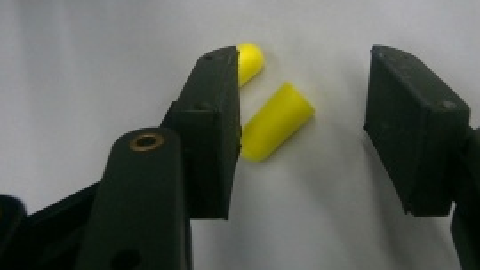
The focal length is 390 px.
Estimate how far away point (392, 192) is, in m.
0.10
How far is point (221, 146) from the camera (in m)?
0.07
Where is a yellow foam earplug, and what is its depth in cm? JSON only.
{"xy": [287, 111], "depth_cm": 10.8}
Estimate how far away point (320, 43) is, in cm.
12.6
